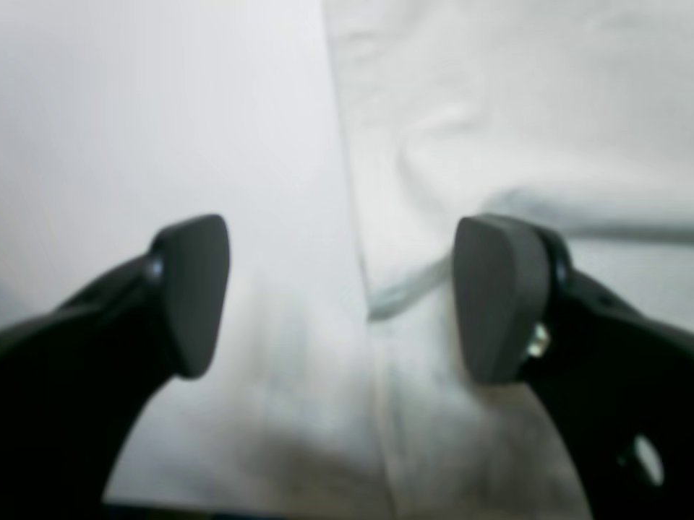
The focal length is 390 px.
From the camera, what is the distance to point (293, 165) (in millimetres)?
167

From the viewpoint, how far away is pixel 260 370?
0.200 m

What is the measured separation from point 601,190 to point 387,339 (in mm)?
102

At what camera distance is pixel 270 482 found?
21.9 centimetres

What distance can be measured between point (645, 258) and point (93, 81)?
242 mm

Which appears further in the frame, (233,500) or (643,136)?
(233,500)

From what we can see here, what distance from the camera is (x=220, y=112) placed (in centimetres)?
16.8

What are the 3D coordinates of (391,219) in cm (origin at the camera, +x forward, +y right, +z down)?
(16.2, 1.8, -1.7)

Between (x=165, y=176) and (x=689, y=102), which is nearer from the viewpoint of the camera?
(x=689, y=102)

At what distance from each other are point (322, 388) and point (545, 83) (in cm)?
15.9

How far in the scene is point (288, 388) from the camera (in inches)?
7.83

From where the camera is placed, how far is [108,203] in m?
0.195

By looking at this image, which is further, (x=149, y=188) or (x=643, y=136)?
(x=149, y=188)

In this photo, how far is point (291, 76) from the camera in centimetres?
15.7

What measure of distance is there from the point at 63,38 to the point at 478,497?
0.287 metres

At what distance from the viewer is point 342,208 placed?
0.546 feet

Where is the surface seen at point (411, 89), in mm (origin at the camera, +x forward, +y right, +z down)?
(148, 24, -64)

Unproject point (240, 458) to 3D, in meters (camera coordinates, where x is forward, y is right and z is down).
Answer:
(0.220, -0.060, 0.113)

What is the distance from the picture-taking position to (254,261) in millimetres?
184

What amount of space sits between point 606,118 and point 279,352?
0.545 feet

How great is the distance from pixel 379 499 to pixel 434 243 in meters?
0.138
